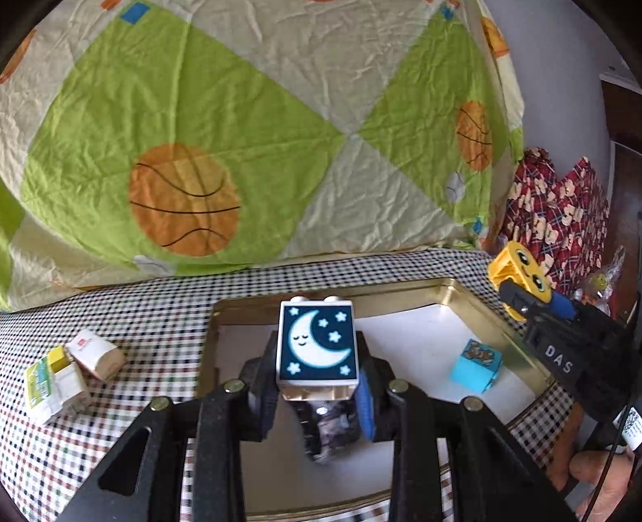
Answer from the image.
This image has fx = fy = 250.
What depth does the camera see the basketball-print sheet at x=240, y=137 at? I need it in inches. The camera is 11.0 inches from the basketball-print sheet at x=240, y=137.
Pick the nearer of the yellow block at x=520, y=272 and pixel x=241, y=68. Going with the yellow block at x=520, y=272.
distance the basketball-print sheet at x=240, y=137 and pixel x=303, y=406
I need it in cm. I'd say 30.1 centimetres.
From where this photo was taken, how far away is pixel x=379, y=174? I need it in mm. 374 millimetres.
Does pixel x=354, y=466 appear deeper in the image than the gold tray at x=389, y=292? No.
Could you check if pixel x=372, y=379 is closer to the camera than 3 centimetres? No.
